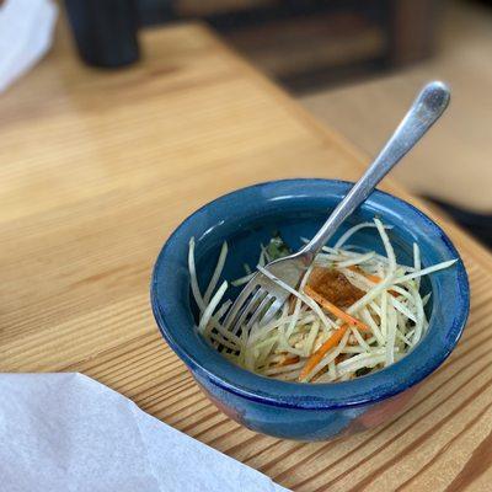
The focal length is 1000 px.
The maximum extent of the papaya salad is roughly 131 mm.
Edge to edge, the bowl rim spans 127 mm.
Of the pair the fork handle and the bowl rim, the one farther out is the fork handle.
